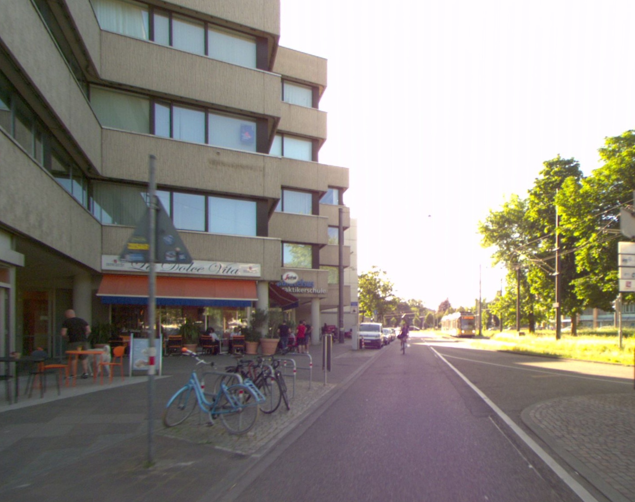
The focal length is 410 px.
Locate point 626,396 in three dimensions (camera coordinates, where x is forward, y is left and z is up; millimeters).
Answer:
(7427, -6925, -3152)

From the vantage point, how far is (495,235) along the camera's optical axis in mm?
40812

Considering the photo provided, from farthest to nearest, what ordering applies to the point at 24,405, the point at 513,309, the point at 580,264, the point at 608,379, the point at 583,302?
the point at 513,309, the point at 583,302, the point at 580,264, the point at 608,379, the point at 24,405

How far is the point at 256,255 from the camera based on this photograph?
66.4ft

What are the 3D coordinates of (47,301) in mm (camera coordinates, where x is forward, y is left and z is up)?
(21523, 11652, -2578)

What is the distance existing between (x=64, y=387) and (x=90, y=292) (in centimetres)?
999

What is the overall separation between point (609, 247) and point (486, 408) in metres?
18.7

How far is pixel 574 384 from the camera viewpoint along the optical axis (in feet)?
31.4

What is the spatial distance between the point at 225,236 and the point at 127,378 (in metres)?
8.86

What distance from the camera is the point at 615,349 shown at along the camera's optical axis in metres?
18.5

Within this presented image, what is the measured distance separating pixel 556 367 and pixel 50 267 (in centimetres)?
1868

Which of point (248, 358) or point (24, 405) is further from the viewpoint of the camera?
point (248, 358)

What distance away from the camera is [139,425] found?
723 cm

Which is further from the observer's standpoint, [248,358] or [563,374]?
[248,358]

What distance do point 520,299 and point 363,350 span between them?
22.4 metres

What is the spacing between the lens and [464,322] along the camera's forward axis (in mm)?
49142

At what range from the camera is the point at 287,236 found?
30476 mm

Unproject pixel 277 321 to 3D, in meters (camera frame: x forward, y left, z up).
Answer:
(19.67, 1.62, -3.34)

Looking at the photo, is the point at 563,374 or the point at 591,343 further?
the point at 591,343

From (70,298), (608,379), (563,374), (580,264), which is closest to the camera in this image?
(608,379)

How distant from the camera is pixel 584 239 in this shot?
94.2 ft

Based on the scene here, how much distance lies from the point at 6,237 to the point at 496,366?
15.4 meters

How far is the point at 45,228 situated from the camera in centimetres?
1326
